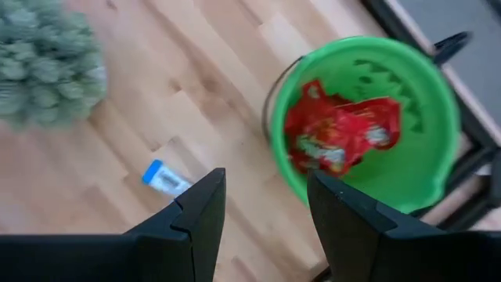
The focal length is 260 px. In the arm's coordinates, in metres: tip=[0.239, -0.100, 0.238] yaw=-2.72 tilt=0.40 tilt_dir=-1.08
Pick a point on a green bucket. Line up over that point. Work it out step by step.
Green bucket: pixel (365, 67)
Where the gripper would land: (261, 159)
Gap right in the image ≈ 0.107 m
Gap up in the image ≈ 0.099 m
Image right, in the arm's axes = (cos(yaw), sin(yaw)) = (cos(-2.72), sin(-2.72)) = (-0.912, -0.409)
Image up, in the arm's axes = (-sin(yaw), cos(yaw)) = (0.409, -0.912)
Move = gap right × image right + gap up × image up = 0.107 × (-0.912, -0.409) + 0.099 × (0.409, -0.912) = (-0.057, -0.134) m
Goal = tip + move = (0.239, -0.100) + (-0.057, -0.134) = (0.182, -0.234) m
Length of the move = √((-0.057)² + (-0.134)²) = 0.146 m
Lined up already (within 0.02 m)? 0.146 ≥ 0.02, so no
